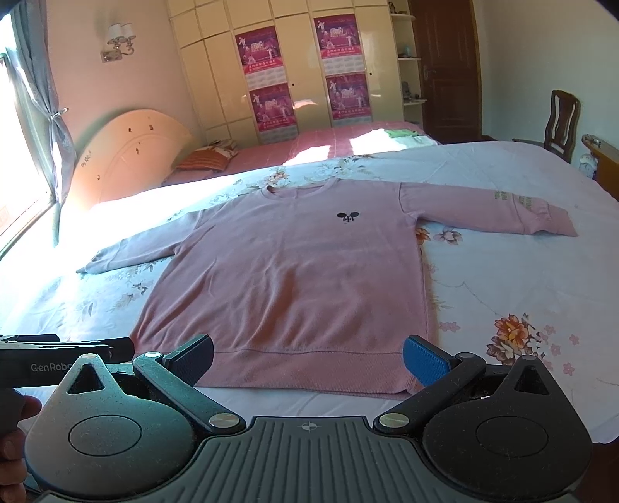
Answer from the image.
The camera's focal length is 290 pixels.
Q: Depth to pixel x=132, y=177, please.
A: 1.55 meters
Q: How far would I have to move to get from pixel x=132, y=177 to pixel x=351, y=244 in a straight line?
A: 1.69 meters
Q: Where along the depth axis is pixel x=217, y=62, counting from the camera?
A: 2.16 meters
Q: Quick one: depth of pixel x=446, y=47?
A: 2.28 meters
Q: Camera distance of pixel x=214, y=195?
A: 0.82 meters
